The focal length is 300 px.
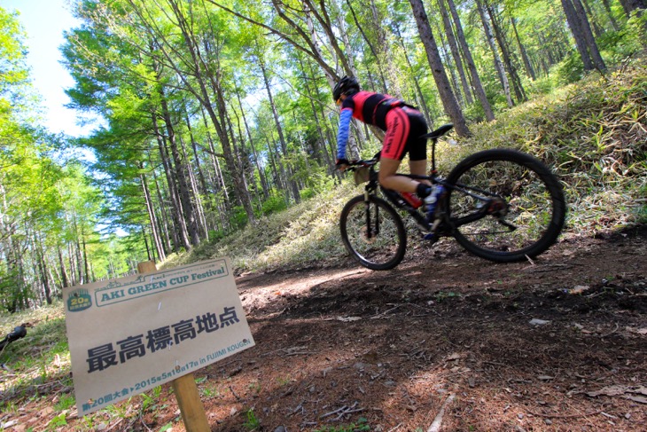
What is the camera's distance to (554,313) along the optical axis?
1.78 meters

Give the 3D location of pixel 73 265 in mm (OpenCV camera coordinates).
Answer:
(-24837, 4923, 29625)

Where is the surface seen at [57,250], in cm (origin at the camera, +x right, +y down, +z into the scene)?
(-2296, 298, 2575)

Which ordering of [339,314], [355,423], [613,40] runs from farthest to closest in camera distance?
[613,40], [339,314], [355,423]

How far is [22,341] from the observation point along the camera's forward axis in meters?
4.50

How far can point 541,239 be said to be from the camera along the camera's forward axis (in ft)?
8.55

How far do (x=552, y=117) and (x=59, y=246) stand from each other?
1156 inches

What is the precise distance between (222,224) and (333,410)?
24406 mm

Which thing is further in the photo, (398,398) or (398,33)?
(398,33)

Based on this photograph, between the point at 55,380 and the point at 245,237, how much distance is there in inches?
361

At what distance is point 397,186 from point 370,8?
9.73 meters

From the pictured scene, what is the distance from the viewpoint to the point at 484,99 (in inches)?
499

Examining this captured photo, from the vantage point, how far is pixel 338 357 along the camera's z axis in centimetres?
184

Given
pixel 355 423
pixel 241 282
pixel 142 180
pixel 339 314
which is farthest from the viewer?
pixel 142 180

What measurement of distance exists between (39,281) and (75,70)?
24.0m

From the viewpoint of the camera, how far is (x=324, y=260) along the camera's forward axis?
18.6ft

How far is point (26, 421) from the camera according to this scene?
214cm

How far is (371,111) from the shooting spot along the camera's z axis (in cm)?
306

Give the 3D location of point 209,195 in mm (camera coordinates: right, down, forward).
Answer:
(-8151, -1459, 21375)

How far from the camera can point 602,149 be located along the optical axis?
392 cm

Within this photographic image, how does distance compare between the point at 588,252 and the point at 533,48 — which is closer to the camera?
the point at 588,252

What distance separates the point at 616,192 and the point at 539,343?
10.5 ft

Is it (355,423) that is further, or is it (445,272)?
(445,272)
